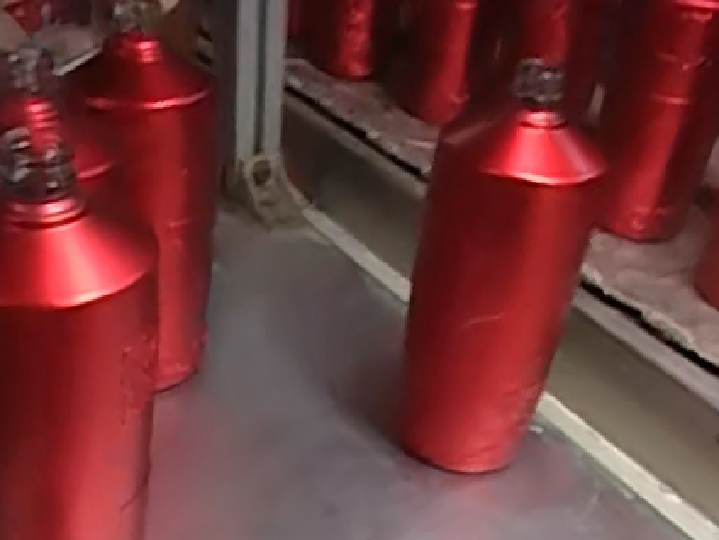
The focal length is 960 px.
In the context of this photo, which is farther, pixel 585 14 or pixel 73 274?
pixel 585 14

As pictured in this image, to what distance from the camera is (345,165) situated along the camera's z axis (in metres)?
0.867

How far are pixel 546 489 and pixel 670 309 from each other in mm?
177

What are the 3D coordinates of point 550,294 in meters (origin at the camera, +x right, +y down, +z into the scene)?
(0.097, 0.013, 0.493)

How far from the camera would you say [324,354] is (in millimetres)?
652

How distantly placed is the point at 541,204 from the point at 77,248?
0.236 m

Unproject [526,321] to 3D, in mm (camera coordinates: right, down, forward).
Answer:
(85, 26, 496)

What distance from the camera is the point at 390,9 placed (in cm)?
101.9

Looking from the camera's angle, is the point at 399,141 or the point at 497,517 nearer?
the point at 497,517

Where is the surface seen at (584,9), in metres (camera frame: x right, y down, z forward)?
(0.188, -0.218, 0.813)

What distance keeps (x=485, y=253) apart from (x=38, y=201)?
22.8 cm

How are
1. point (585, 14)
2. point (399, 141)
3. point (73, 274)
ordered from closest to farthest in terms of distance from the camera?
point (73, 274)
point (585, 14)
point (399, 141)

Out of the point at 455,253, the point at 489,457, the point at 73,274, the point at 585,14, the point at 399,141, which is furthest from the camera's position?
the point at 399,141

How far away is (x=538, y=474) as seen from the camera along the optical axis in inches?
21.64

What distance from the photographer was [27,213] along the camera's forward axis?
313mm

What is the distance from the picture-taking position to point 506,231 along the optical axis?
0.466 m

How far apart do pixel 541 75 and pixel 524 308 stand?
0.380 ft

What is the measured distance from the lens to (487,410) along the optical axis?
1.715 feet

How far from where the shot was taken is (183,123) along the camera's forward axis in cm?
48.2

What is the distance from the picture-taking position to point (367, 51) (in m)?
1.038

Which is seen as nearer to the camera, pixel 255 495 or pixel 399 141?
pixel 255 495

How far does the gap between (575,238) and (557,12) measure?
1.295 ft
